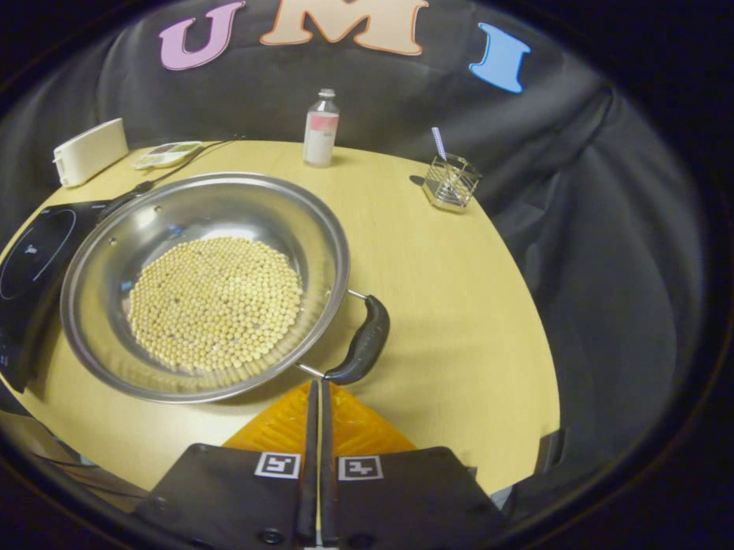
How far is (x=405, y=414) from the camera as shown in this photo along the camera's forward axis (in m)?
0.190

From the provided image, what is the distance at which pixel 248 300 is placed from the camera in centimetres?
20.7

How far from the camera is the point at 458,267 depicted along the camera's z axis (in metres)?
0.344

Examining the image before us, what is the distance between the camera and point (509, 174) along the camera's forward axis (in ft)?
2.017

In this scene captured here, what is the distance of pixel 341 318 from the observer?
25.0cm

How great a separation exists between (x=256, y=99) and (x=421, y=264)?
620mm

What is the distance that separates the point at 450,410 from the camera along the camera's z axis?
19.9 cm

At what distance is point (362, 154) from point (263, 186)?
1.404ft

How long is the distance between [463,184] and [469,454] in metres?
0.454

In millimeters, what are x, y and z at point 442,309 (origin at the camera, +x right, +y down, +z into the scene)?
(89, 45, 283)

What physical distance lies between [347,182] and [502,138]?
47.3 centimetres

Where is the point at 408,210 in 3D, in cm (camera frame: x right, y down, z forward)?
(7.4, -12.7, 42.5)

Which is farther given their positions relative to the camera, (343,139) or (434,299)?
(343,139)

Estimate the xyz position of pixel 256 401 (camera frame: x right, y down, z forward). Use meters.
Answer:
(-0.082, 0.113, 0.160)

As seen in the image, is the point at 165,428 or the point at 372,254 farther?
the point at 372,254

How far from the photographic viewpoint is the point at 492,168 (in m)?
0.610

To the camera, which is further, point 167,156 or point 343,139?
point 343,139

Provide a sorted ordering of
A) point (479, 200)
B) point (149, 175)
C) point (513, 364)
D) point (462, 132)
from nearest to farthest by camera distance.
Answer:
point (513, 364) < point (149, 175) < point (462, 132) < point (479, 200)

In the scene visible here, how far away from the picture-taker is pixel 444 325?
0.881 feet

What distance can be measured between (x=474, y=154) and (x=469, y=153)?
0.017m

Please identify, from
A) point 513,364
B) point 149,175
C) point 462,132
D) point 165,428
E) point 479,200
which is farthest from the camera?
point 479,200

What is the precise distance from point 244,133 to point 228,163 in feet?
0.681

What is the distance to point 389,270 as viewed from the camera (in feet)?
1.016
